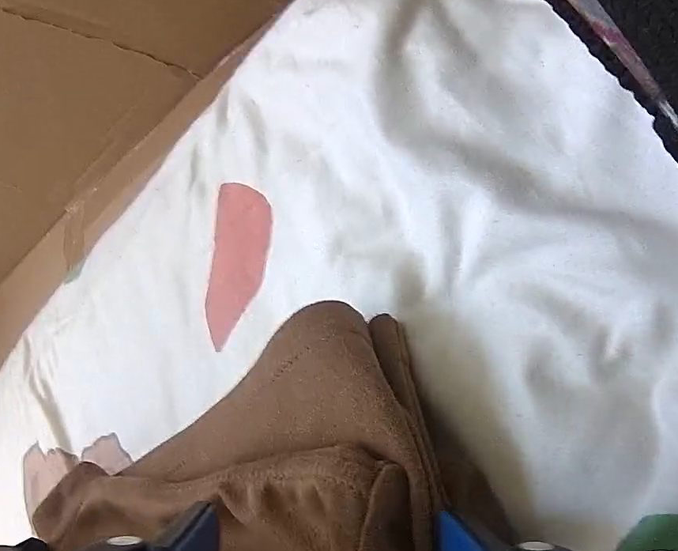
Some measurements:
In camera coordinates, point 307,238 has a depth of 253 mm.
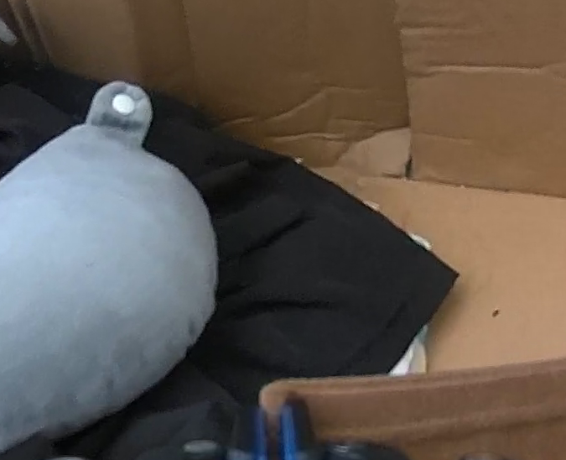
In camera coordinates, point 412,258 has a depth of 328 mm.
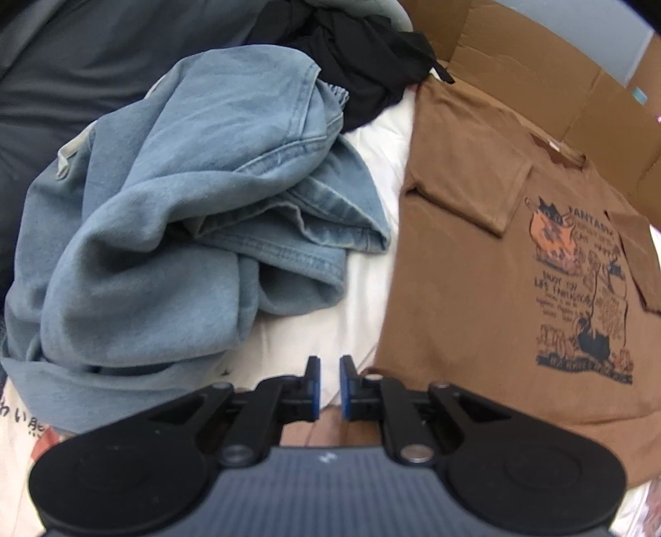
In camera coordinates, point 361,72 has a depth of 300 mm.
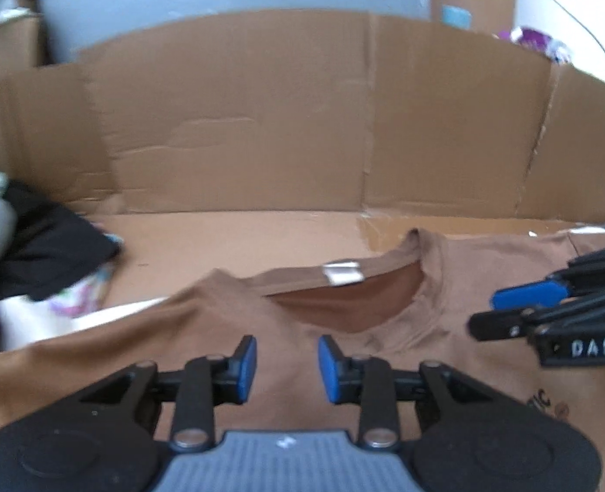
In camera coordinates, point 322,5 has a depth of 256 mm.
